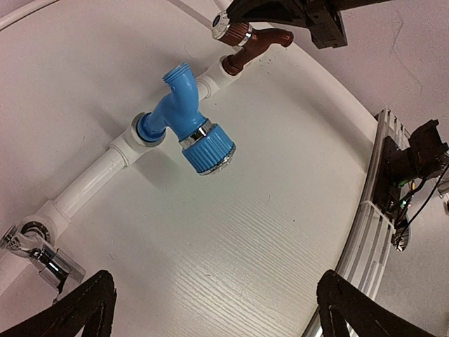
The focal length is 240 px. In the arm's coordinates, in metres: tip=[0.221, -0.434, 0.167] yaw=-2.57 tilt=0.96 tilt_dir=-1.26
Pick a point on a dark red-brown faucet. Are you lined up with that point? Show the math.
Dark red-brown faucet: at (255, 41)
Where the gripper would land if lowered vertically: (166, 278)
Error right in the picture ≈ 0.058 m
Error up in the picture ≈ 0.245 m
Picture right, in the arm's axes = (cos(yaw), sin(yaw)) = (cos(-2.57), sin(-2.57)) = (-0.841, -0.541)
Picture up, in the arm's axes = (-sin(yaw), cos(yaw)) = (0.541, -0.841)
Move = error right × picture right + error up × picture up = 0.058 × (-0.841, -0.541) + 0.245 × (0.541, -0.841) = (0.084, -0.237) m
New position = tip + move = (0.221, -0.434) + (0.084, -0.237) = (0.305, -0.671) m
Length of the move = √(0.084² + (-0.237)²) = 0.251 m
Lined up (within 0.02 m)? 0.251 ≥ 0.02, so no
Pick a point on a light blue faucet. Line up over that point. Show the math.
Light blue faucet: at (208, 147)
Where the gripper would land if lowered vertically: (166, 278)
Error right in the picture ≈ 0.009 m
Error up in the picture ≈ 0.097 m
Picture right, in the arm's axes = (cos(yaw), sin(yaw)) = (cos(-2.57), sin(-2.57)) = (-0.841, -0.541)
Picture up, in the arm's axes = (-sin(yaw), cos(yaw)) = (0.541, -0.841)
Move = error right × picture right + error up × picture up = 0.009 × (-0.841, -0.541) + 0.097 × (0.541, -0.841) = (0.045, -0.086) m
New position = tip + move = (0.221, -0.434) + (0.045, -0.086) = (0.266, -0.520) m
Length of the move = √(0.045² + (-0.086)²) = 0.097 m
Lined up already (within 0.02 m)? 0.097 ≥ 0.02, so no
